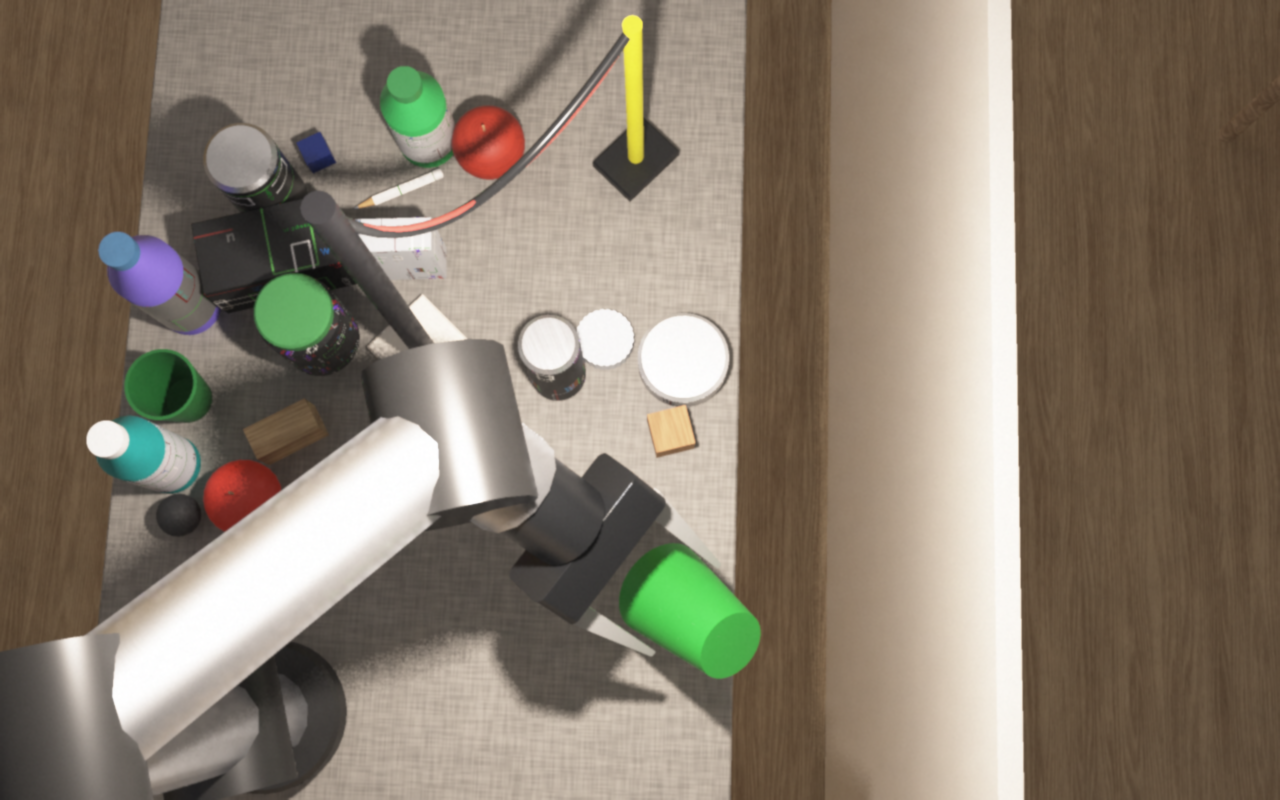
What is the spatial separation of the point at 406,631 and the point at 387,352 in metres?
0.26

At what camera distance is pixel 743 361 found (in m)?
2.24

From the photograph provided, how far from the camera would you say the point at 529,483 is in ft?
3.07

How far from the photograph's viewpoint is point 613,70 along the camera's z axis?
1362 millimetres

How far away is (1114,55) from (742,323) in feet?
2.60

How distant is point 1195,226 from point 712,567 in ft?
4.58

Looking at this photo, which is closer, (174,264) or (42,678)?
(42,678)

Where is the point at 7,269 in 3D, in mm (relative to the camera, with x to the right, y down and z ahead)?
(-1052, -217, 2280)

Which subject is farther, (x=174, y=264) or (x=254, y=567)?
(x=174, y=264)

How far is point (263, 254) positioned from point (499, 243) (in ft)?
0.73

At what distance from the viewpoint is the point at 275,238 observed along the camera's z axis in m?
1.25

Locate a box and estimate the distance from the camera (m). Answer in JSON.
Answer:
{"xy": [260, 254], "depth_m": 1.252}

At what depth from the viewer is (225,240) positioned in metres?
1.25

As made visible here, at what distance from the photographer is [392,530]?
879mm

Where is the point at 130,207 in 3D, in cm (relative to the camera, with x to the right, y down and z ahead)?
(-85.4, -32.3, 229.8)

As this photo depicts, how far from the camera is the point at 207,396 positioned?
4.201 feet

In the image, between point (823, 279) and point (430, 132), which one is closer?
point (430, 132)

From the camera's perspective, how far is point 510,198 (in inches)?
52.70
